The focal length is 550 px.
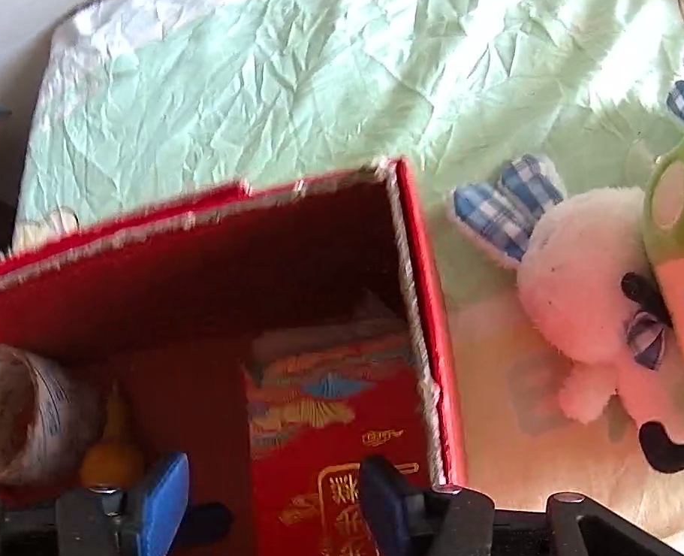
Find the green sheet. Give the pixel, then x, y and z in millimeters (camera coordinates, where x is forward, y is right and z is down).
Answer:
[351,26], at (357, 10, -172)

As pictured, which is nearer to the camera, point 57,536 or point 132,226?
point 57,536

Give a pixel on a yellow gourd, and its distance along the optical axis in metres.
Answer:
(112,454), 0.263 metres

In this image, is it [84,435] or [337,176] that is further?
[84,435]

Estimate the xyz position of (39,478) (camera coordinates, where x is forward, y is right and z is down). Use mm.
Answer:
(265, -168, 111)

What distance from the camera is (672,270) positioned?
16.6 cm

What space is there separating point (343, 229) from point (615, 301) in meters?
0.11

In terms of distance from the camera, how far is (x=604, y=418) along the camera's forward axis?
241 mm

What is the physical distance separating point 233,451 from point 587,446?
0.18 metres

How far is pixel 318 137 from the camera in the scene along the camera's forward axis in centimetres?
33.6

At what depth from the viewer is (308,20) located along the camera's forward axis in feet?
1.22

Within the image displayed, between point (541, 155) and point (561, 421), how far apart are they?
0.14 meters

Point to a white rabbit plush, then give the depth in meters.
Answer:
(585, 304), 0.206 meters

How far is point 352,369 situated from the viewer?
23.8cm

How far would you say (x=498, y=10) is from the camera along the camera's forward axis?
0.33m

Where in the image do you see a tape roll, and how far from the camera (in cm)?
(13, 417), 31.8 cm

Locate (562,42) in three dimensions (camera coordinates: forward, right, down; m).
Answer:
(0.313, 0.142, -0.149)

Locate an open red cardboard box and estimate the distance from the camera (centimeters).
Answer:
[415,288], 15.4 centimeters

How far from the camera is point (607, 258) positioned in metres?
0.20

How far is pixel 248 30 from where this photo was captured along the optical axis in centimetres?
38.7

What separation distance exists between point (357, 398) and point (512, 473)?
0.09 m

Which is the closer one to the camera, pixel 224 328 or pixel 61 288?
pixel 61 288
